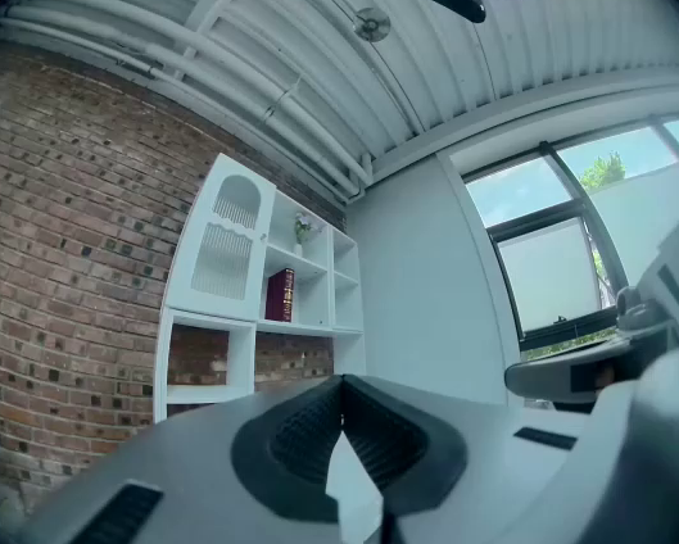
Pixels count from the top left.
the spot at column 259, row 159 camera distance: 1.3 m.
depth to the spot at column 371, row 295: 1.5 m.
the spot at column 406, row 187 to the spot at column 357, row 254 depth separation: 0.3 m.
